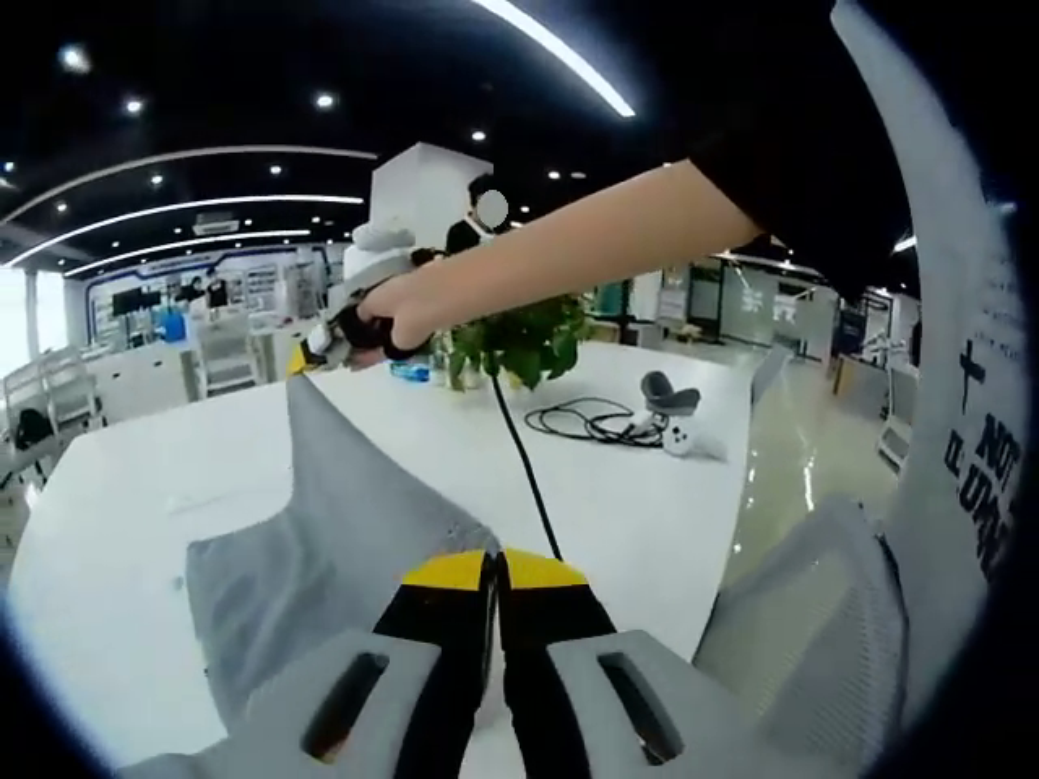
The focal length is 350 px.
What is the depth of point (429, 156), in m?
2.880
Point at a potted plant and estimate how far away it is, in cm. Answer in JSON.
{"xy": [528, 341], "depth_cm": 73.0}
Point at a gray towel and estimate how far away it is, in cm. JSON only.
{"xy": [280, 585], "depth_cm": 25.9}
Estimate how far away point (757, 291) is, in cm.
479.6
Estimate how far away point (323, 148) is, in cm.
272.6
